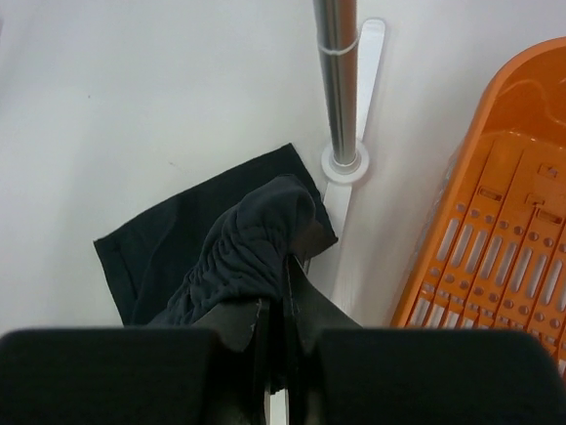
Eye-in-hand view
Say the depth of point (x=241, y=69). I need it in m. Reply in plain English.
That's 0.502 m.
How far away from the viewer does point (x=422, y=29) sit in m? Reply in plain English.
Its depth is about 0.482 m.
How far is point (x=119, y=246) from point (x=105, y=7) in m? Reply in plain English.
Around 0.352 m.
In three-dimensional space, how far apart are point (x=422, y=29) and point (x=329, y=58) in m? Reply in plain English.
I get 0.332 m.
